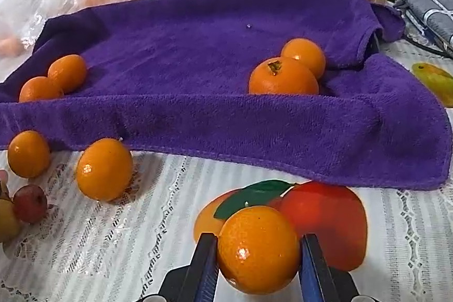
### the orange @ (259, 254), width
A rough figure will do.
About 3 cm.

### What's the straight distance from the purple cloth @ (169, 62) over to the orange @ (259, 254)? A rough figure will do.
About 22 cm.

